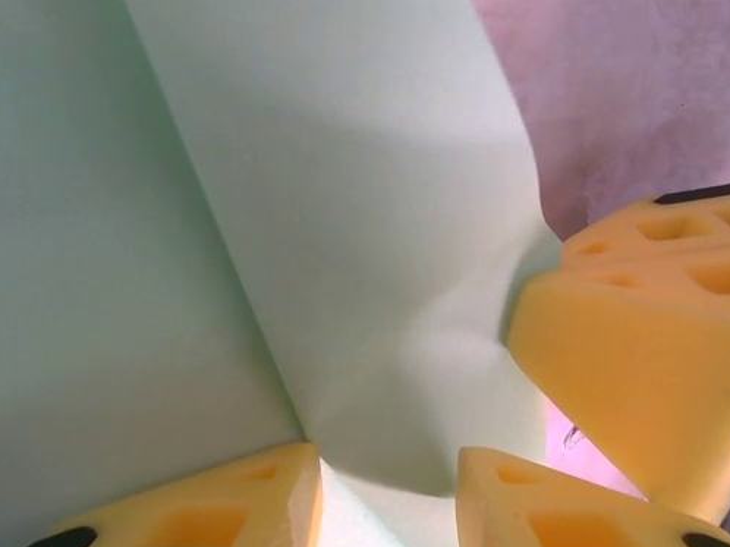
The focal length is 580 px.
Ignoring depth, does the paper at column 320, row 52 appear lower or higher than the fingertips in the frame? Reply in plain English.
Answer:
In the frame, the paper at column 320, row 52 appears higher than the fingertips.
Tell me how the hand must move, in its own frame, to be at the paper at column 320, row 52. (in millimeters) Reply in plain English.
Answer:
9mm to the left, 64mm up and 9mm forward to reach the paper at column 320, row 52.
